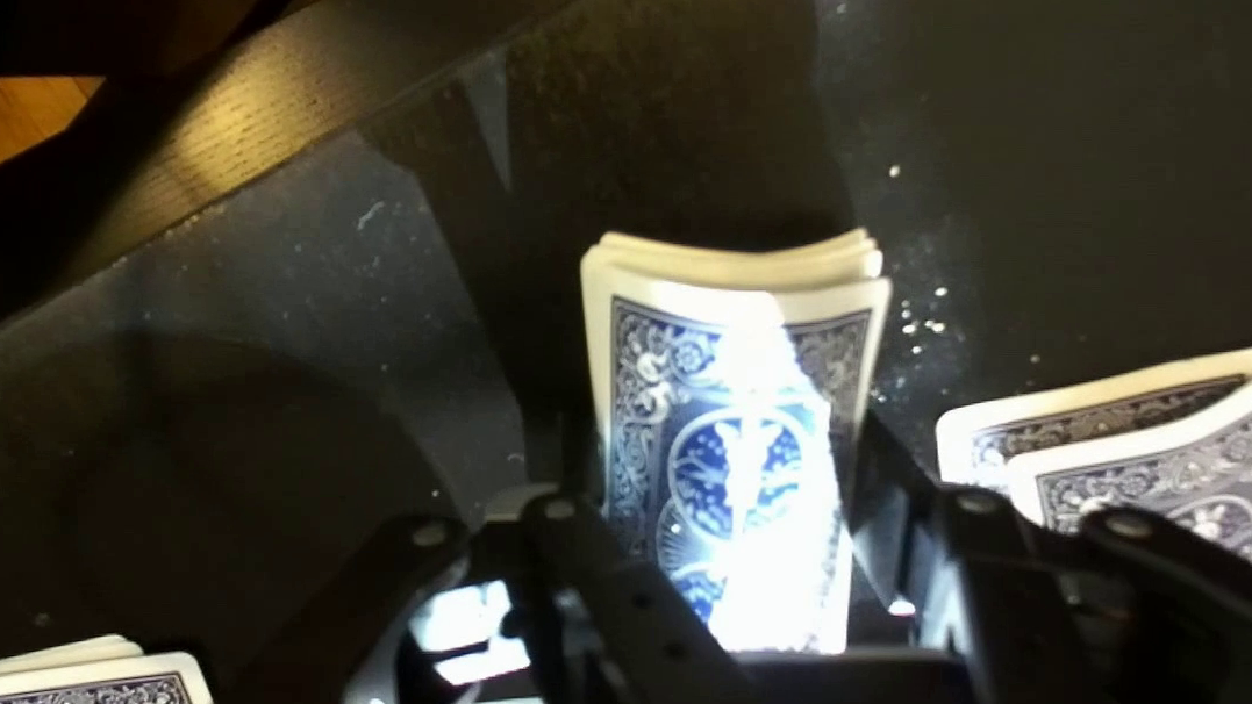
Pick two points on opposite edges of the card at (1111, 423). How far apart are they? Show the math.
Actual size ~ 5.3 cm
Opposite edges: (940, 460), (1216, 401)
Size in pixels = sqrt((1216 - 940)**2 + (460 - 401)**2) = 282 px
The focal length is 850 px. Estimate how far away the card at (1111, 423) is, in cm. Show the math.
Depth = focal length * actual size / size in pixels = 850 * 5.3 / 282 = 16.0 cm
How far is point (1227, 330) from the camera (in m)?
0.161
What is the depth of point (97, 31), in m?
0.498
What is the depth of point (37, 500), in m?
0.174
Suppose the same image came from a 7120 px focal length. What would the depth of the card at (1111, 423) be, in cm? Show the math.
Depth = focal length * actual size / size in pixels = 7120 * 5.3 / 282 = 133.8 cm
